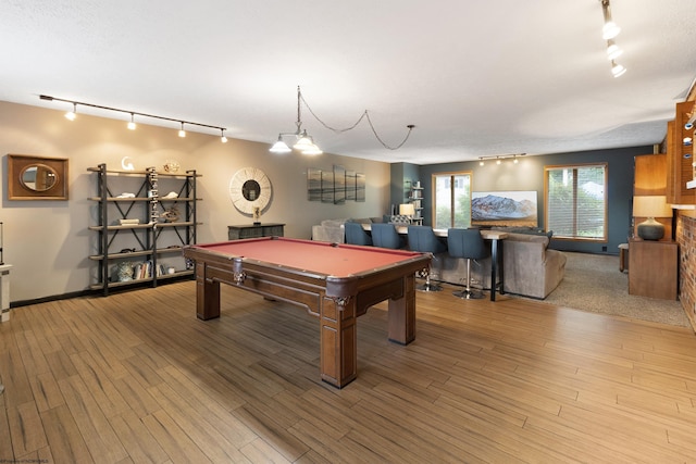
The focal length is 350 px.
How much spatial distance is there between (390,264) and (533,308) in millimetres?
2490

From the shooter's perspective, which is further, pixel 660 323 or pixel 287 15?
pixel 660 323

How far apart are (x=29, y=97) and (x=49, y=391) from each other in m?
3.56

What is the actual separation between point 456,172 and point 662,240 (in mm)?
6104

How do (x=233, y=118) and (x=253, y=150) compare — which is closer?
(x=233, y=118)

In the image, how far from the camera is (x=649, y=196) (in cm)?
489

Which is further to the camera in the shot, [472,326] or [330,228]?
[330,228]

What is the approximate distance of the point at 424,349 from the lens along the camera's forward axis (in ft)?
10.3

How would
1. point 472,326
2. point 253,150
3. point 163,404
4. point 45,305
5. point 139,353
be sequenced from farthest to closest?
point 253,150 → point 45,305 → point 472,326 → point 139,353 → point 163,404

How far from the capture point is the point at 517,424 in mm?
2061

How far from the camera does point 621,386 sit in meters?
2.48

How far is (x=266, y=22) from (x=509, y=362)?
126 inches

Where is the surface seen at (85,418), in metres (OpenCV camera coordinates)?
(-1.60, 1.14, 2.12)

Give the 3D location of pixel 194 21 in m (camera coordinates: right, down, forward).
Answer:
(-1.07, -1.46, 2.42)

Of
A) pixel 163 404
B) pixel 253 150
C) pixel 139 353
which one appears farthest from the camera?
pixel 253 150

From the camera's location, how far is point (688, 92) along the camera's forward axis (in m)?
3.88

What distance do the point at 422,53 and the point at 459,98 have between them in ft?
4.62

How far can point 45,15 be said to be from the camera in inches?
91.3

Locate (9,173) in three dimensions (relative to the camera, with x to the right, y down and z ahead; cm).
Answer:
(-417, -72, 429)

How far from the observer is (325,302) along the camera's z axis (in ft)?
8.38

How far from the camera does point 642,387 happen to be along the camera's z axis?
246cm

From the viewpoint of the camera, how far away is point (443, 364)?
283cm

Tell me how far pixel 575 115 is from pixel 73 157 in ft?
23.1
